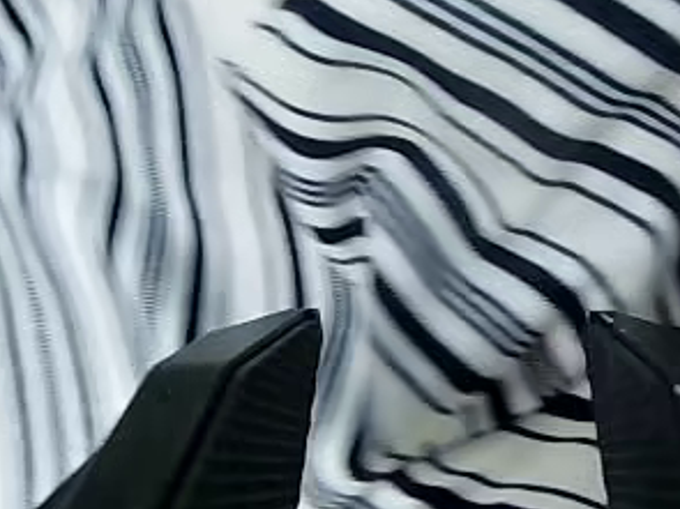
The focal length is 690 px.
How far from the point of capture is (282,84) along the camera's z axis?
137 millimetres

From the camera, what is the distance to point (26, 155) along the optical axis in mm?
183

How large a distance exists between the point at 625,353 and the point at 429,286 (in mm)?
45

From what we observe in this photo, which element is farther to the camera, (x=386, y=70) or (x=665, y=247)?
(x=386, y=70)

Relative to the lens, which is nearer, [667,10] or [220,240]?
[667,10]

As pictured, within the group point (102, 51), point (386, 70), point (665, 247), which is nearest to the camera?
point (665, 247)

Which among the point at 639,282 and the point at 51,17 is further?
the point at 51,17

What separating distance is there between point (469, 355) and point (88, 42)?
0.397 ft

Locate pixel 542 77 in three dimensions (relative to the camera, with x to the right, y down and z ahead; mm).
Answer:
(31, -27, 105)

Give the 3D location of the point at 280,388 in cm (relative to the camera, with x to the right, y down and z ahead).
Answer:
(-0.7, 1.6, 8.5)

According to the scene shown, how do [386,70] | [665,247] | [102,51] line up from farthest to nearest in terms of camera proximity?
1. [102,51]
2. [386,70]
3. [665,247]

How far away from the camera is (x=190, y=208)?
157 mm

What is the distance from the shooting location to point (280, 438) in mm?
85

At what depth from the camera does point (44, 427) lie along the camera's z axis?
17.1cm

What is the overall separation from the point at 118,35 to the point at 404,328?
0.339 ft

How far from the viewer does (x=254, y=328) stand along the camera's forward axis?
9.1cm

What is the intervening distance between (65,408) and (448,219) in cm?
10.2

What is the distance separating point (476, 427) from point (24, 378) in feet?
0.367

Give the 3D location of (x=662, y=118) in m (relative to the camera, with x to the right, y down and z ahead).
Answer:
(0.047, -0.020, 0.097)

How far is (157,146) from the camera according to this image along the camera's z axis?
0.536ft

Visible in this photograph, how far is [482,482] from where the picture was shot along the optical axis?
114mm

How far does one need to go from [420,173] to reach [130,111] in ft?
0.255

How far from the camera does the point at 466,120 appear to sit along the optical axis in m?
0.115
